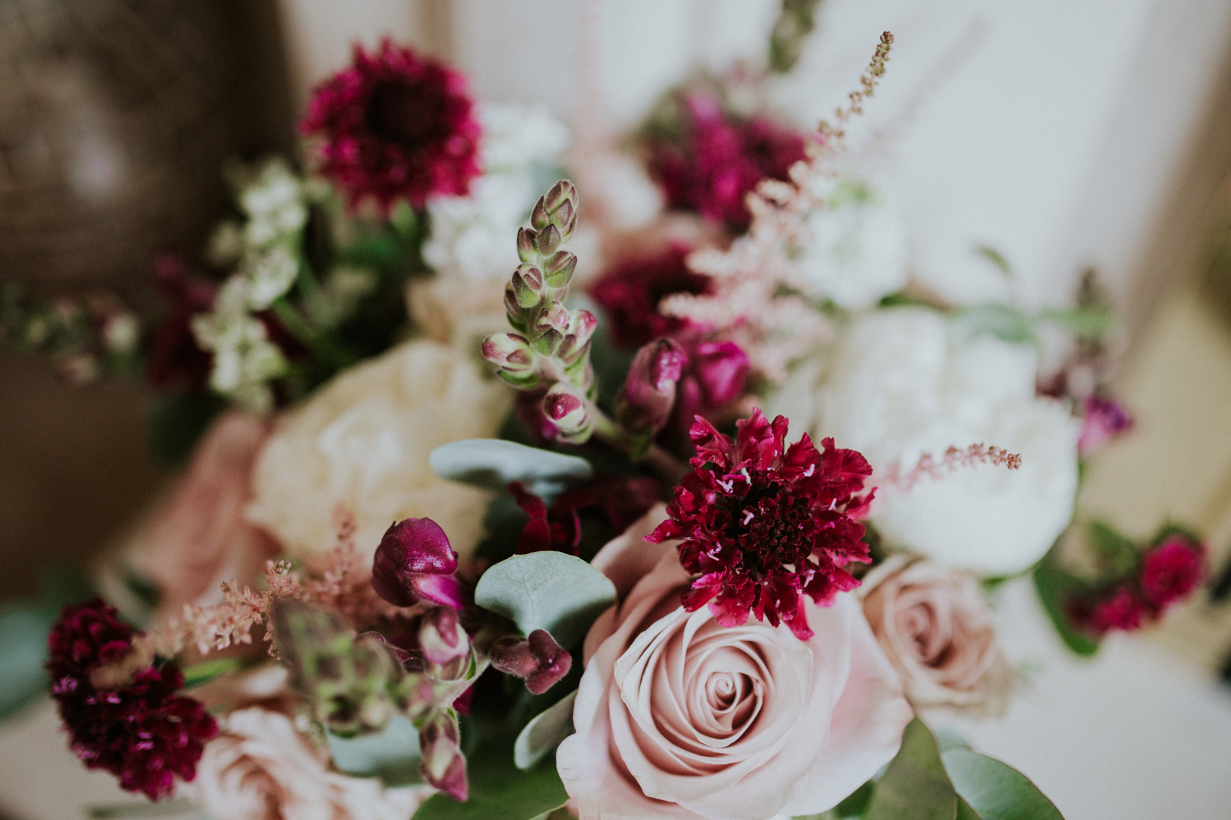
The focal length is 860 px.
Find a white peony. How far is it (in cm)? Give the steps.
Position in the image: (944, 410)
Endpoints: (848, 328), (1050, 545)
Span in the image = √((1050 - 848)² + (545 - 328)²) = 296 px
True span ≈ 8.4 cm
Depth = focal length × true span / span in the image = 860 × 8.4 / 296 = 24.4 cm
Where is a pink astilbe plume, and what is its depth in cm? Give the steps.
Position in the image: (772, 258)
Endpoints: (735, 339), (885, 32)
Span in the image = √((885 - 735)² + (339 - 32)²) = 342 px
True span ≈ 10.2 cm
Depth = focal length × true span / span in the image = 860 × 10.2 / 342 = 25.6 cm
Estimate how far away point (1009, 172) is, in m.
0.35
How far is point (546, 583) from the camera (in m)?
0.20
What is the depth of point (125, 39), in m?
0.36
